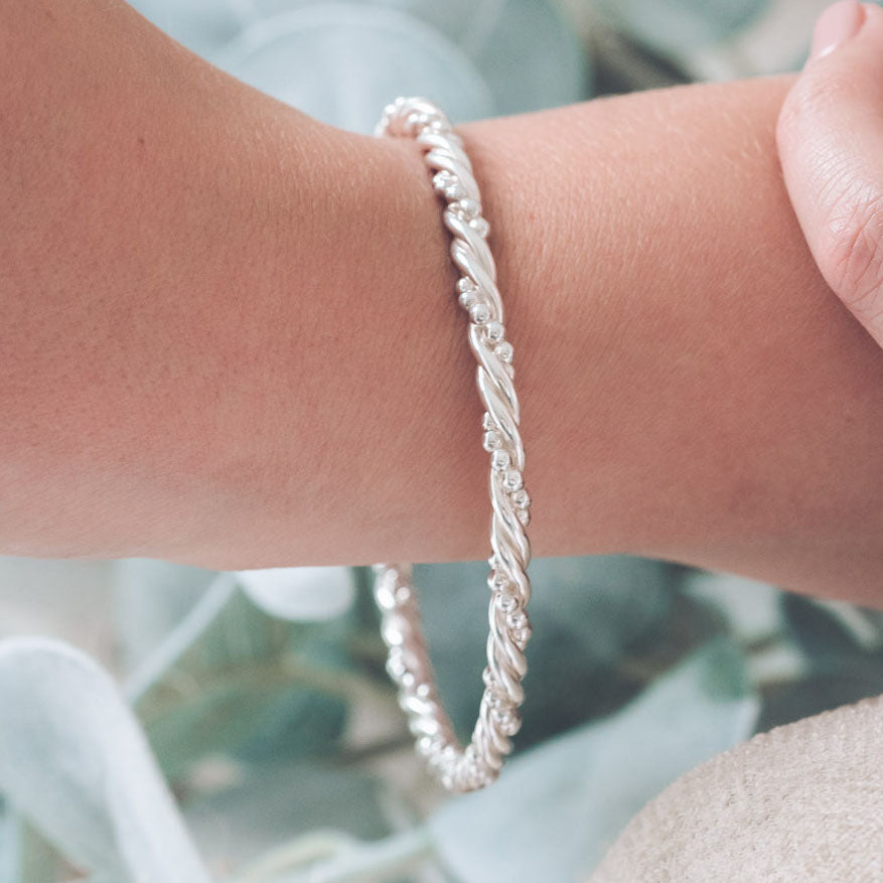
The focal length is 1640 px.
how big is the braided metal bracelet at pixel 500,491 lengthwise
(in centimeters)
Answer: 6.7cm
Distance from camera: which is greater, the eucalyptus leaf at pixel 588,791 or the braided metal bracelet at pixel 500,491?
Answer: the eucalyptus leaf
